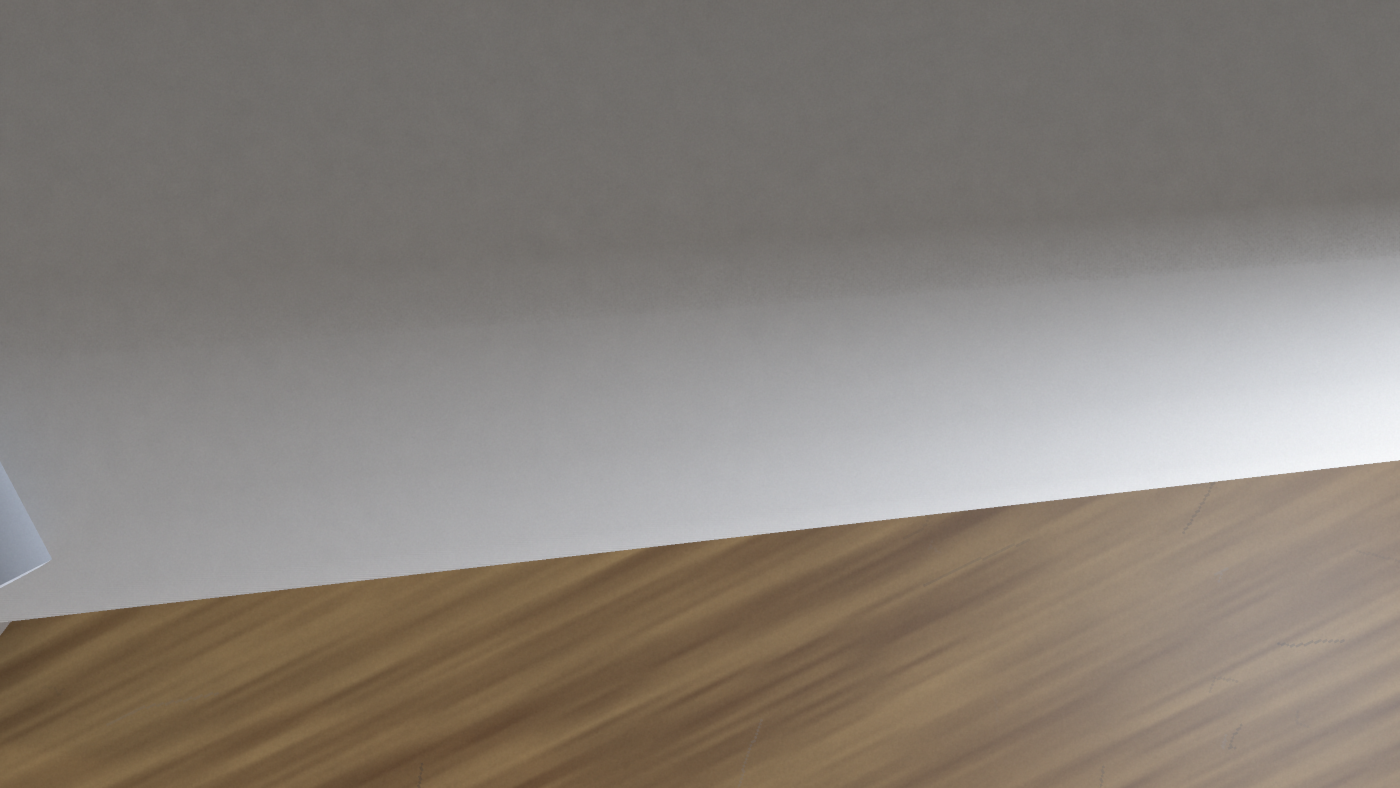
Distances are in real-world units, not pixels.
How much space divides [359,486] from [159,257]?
0.031m

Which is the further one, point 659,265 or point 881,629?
point 881,629

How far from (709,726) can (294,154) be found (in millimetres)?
633

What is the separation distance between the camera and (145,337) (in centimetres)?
38.9

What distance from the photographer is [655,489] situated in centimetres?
43.7

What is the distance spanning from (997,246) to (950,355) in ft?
0.035

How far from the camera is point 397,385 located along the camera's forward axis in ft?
1.337

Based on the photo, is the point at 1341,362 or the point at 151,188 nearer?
the point at 151,188

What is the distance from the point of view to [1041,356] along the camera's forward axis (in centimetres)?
45.8

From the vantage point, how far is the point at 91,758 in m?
1.029

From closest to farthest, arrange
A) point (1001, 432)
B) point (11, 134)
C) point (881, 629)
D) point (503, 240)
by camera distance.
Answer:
point (11, 134), point (503, 240), point (1001, 432), point (881, 629)

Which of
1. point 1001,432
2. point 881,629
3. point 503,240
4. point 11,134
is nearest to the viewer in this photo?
point 11,134

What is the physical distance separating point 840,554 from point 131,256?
64.2 cm

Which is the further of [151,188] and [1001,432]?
[1001,432]

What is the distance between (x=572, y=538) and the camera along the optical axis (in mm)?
438

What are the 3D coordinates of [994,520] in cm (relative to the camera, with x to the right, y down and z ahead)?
(6.1, 2.6, 102.5)

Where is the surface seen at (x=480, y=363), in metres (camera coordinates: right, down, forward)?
(-0.018, -0.003, 0.413)

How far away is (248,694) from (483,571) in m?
0.055

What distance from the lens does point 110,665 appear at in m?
1.028

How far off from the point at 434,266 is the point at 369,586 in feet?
2.043

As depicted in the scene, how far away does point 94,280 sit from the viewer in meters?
0.386

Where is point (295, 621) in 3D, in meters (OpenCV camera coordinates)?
(-0.084, 0.047, 1.028)

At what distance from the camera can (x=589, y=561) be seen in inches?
40.40
